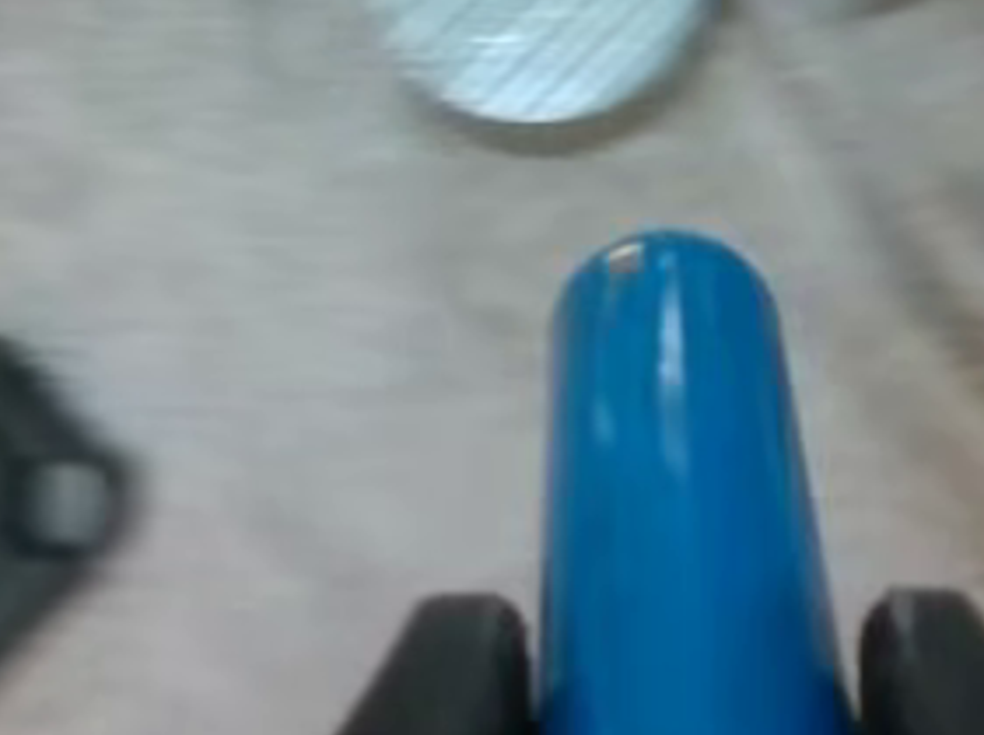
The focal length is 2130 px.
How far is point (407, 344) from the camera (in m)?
0.332
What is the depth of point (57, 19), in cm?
34.5
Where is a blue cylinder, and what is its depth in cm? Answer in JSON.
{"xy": [688, 673], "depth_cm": 10.0}
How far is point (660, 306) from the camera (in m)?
0.138
